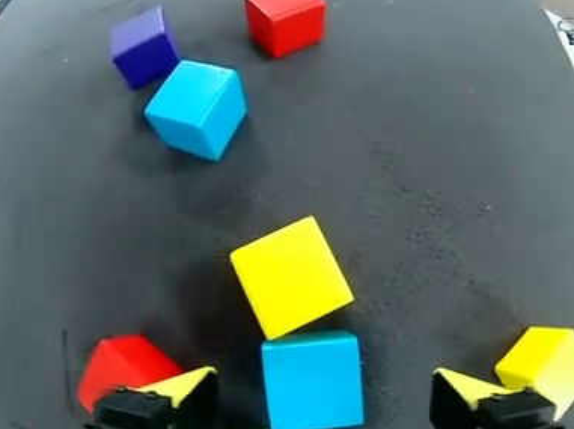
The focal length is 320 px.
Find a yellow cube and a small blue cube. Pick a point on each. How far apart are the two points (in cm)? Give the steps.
Yellow cube: at (290, 276), depth ≈ 9.9 cm
Small blue cube: at (196, 110), depth ≈ 10.6 cm
Difference in the image plane ≈ 7.3 cm
Depth difference = 10.6 − 9.9 = 0.7 cm
Distance = √(difference in the image plane² + depth difference²) = √(7.3² + 0.7²) = 7.3 cm
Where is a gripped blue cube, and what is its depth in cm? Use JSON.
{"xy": [314, 369], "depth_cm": 9.5}
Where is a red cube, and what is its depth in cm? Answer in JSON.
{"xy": [283, 12], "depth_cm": 11.6}
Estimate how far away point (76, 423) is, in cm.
11.1
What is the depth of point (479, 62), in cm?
15.5
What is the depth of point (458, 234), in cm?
13.7
